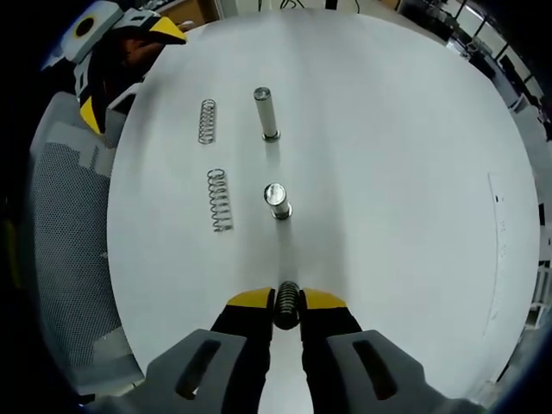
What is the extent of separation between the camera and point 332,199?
0.147m

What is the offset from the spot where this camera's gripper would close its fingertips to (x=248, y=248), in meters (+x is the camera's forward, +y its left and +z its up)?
(0.020, 0.032, 0.030)

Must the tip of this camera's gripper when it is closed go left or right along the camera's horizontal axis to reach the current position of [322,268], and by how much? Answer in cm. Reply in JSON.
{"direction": "right", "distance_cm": 2.8}

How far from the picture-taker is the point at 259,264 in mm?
143

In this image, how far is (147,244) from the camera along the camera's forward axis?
0.495ft

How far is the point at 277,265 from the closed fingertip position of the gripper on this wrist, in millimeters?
26

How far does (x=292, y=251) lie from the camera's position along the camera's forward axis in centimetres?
14.3

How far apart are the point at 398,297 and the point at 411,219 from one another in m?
0.075

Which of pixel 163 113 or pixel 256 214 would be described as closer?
pixel 256 214

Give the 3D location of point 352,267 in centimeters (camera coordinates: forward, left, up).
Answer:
(13.8, -5.7, -4.7)

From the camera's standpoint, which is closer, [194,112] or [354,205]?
[354,205]

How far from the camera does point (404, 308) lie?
0.419ft

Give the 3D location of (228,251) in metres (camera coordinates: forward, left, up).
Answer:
(0.146, 0.045, -0.034)

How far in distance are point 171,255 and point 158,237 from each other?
2.4cm

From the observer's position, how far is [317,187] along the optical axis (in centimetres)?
15.0

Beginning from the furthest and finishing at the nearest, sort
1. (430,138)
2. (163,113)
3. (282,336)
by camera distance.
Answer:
1. (163,113)
2. (430,138)
3. (282,336)

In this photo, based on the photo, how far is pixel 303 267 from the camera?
0.140 metres

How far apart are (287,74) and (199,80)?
11.9 cm

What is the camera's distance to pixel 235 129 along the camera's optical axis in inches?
6.42

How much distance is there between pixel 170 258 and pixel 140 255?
1.87 inches

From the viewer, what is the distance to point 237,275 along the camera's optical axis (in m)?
0.142

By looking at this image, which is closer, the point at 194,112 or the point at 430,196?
the point at 430,196

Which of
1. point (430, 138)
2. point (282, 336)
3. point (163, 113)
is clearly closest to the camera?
point (282, 336)

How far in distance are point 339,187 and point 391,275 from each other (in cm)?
9.2

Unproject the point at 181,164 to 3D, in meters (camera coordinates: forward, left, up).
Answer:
(0.161, 0.103, 0.047)

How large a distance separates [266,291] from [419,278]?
0.146 metres

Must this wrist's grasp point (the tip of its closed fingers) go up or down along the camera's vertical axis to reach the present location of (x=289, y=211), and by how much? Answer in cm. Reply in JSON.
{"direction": "up", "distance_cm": 6.1}
